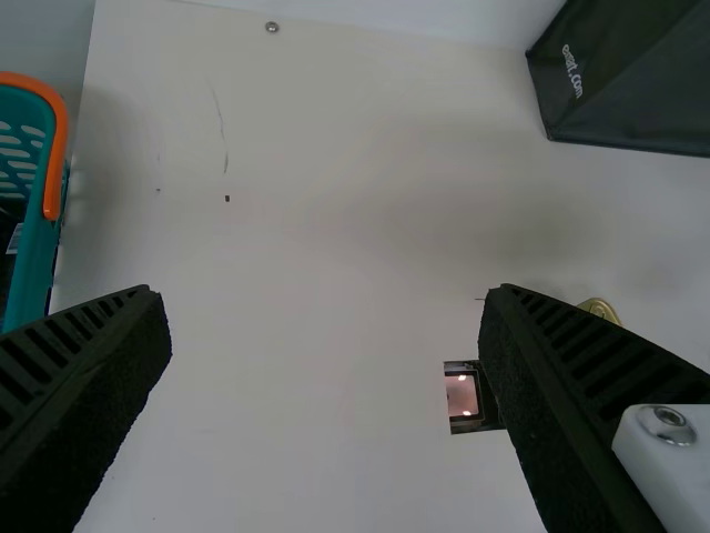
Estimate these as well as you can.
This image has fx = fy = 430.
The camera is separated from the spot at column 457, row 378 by 38 centimetres.
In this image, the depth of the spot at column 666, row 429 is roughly 6 centimetres.
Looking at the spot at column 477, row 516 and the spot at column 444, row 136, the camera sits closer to the spot at column 477, row 516.
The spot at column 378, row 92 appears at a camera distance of 47 centimetres.
